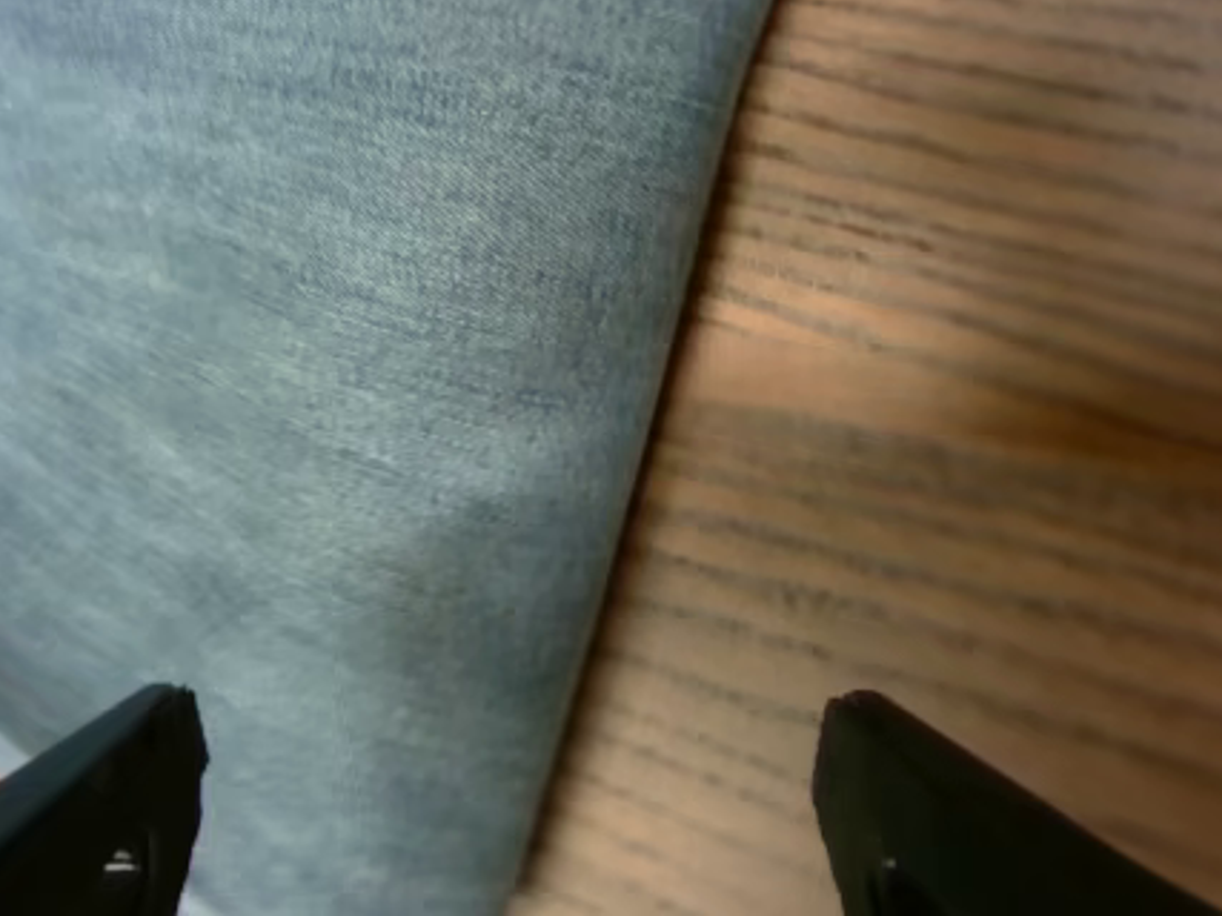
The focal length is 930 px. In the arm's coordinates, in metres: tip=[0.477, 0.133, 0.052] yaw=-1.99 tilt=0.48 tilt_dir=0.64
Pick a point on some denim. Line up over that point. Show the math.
Denim: at (181, 187)
Spot straight below the gripper: (661, 552)
Offset right in the image ≈ -0.087 m
Offset up in the image ≈ 0.057 m
Image right, in the arm's axes = (cos(yaw), sin(yaw)) = (cos(-1.99), sin(-1.99)) = (-0.407, -0.913)
Image up, in the arm's axes = (-sin(yaw), cos(yaw)) = (0.913, -0.407)
Move = offset right · image right + offset up · image up = -0.087 · (-0.407, -0.913) + 0.057 · (0.913, -0.407) = (0.087, 0.056) m
Target = tip + move = (0.477, 0.133) + (0.087, 0.056) = (0.564, 0.189) m
Distance to move = √(0.087² + 0.056²) = 0.103 m
Lined up before moving (within 0.02 m)? 0.103 ≥ 0.02, so no
